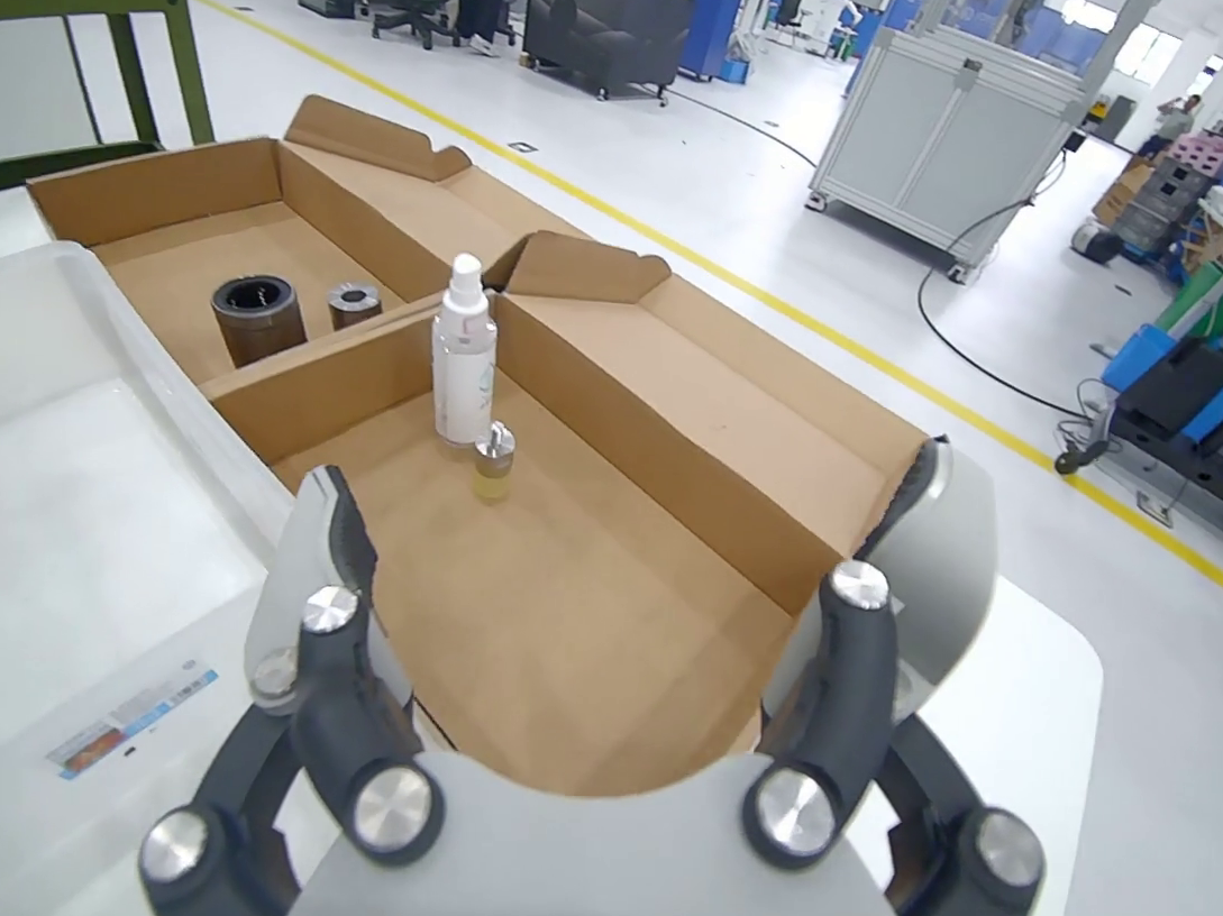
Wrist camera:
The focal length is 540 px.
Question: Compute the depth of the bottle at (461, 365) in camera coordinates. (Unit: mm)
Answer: 341 millimetres

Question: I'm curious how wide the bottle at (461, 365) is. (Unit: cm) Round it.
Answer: 4 centimetres

